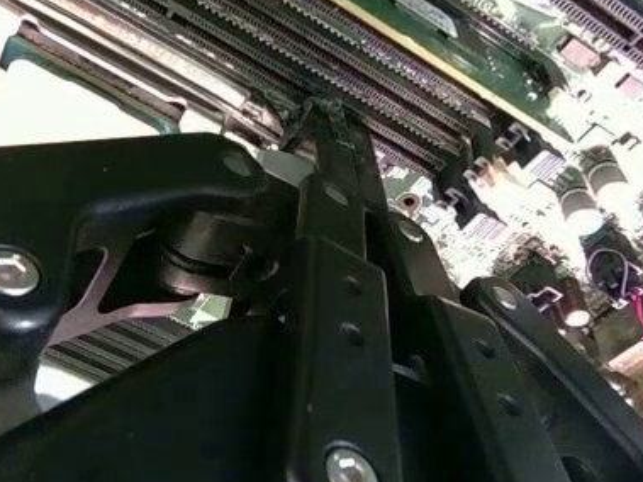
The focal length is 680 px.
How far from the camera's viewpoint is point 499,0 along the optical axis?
137 millimetres

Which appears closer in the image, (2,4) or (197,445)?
(197,445)

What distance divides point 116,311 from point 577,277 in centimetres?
12.9

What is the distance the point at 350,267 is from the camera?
9.8cm

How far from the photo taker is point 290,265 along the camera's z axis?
0.318 ft

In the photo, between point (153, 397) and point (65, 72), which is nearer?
point (153, 397)

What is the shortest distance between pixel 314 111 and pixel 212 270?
5.1 cm

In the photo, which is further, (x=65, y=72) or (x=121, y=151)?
(x=65, y=72)

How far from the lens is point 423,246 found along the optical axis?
0.413ft

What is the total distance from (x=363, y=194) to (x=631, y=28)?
0.198 feet

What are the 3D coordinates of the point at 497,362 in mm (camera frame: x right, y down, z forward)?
(24, 16, 94)

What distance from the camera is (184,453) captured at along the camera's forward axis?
0.07 meters

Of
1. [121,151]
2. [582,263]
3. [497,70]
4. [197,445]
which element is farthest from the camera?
[582,263]

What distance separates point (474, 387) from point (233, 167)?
0.05 m

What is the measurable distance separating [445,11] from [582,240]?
78mm

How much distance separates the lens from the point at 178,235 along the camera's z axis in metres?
0.10

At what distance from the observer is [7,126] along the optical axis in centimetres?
15.4

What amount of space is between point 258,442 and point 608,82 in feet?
0.38

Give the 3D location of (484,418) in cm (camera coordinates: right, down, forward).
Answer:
(1.9, 2.1, 8.2)

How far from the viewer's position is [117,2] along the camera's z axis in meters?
0.14

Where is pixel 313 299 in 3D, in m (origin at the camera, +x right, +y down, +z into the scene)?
(-0.001, 0.007, 0.088)

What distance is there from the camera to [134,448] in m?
0.07

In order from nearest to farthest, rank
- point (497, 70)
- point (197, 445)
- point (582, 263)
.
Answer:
point (197, 445), point (497, 70), point (582, 263)
